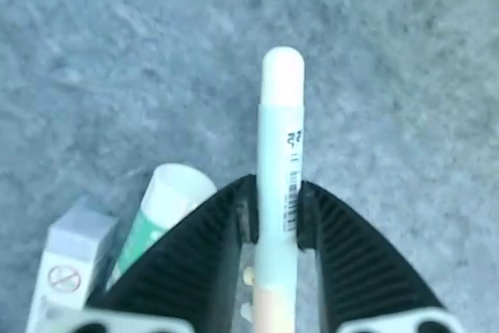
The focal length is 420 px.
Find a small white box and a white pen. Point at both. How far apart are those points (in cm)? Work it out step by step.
Small white box: at (65, 277), depth ≈ 13.2 cm
White pen: at (282, 101), depth ≈ 11.6 cm
Difference across the image ≈ 8.7 cm
Depth difference = 13.2 - 11.6 = 1.6 cm
Straight-line distance = √(difference across the image² + depth difference²) = √(8.7² + 1.6²) = 8.8 cm
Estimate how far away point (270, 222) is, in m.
0.121
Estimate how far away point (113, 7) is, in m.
0.126
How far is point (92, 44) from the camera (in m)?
0.128
